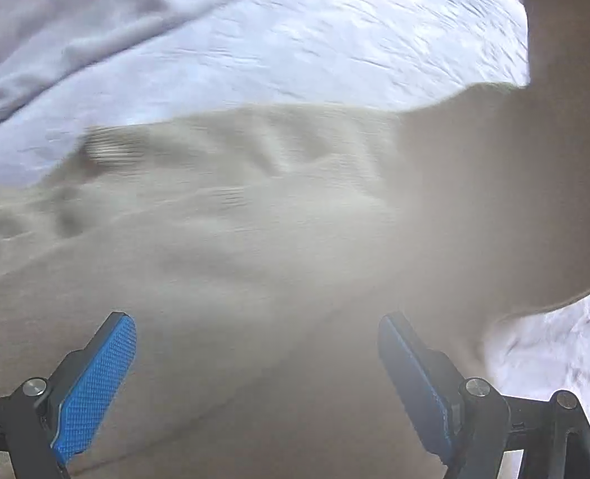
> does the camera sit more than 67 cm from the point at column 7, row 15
No
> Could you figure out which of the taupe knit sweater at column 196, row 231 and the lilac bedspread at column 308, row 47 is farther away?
lilac bedspread
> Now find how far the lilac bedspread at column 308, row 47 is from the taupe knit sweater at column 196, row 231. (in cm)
16.7
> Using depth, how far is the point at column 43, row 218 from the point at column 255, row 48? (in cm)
19.8
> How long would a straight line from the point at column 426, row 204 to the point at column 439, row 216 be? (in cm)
1.0
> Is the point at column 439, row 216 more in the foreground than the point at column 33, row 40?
Yes
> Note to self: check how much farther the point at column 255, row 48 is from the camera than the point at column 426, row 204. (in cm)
5.4
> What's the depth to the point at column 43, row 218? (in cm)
17.7
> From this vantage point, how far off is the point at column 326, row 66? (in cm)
22.9
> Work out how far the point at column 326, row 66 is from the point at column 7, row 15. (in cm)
46.3
